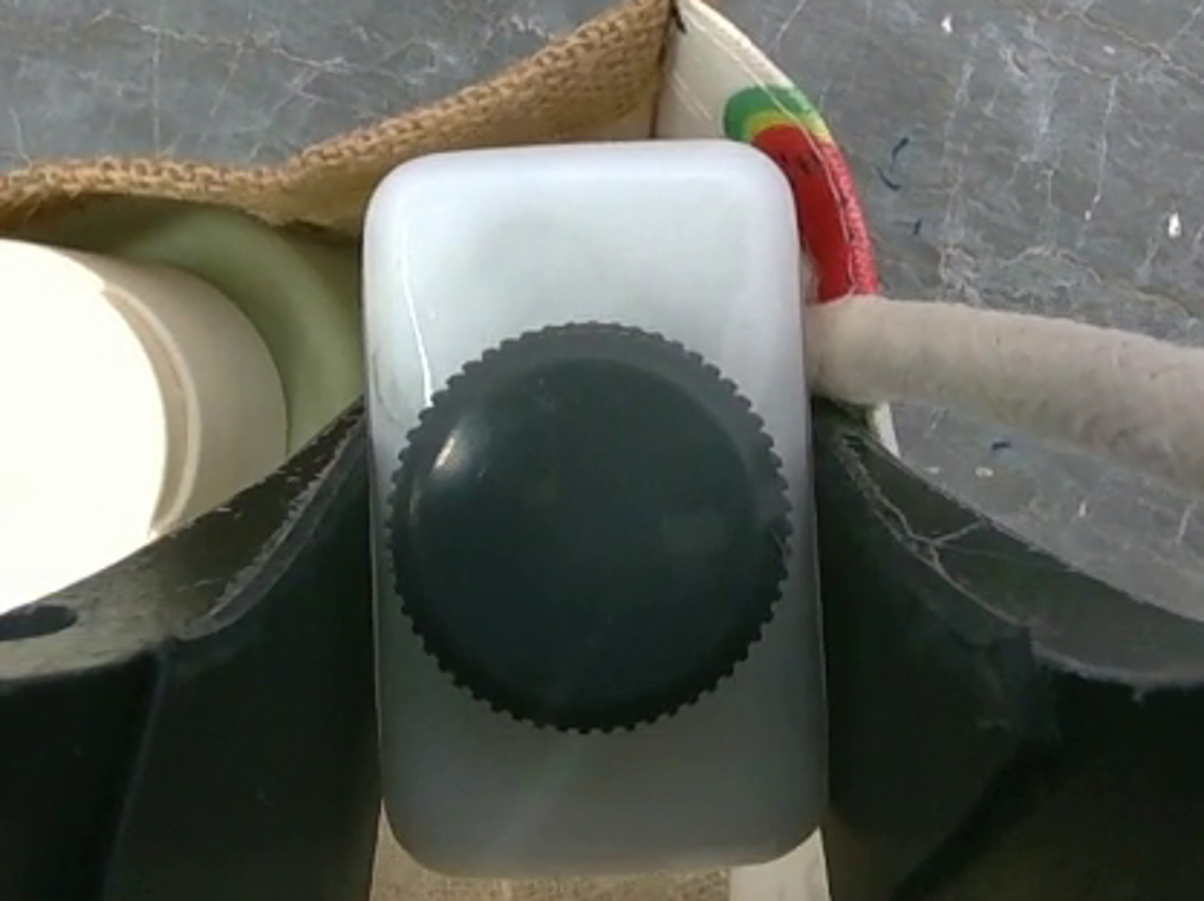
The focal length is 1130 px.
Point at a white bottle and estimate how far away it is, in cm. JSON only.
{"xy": [602, 659], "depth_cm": 10.3}
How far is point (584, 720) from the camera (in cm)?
10.4
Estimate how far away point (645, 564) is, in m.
0.104
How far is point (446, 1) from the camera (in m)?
0.285
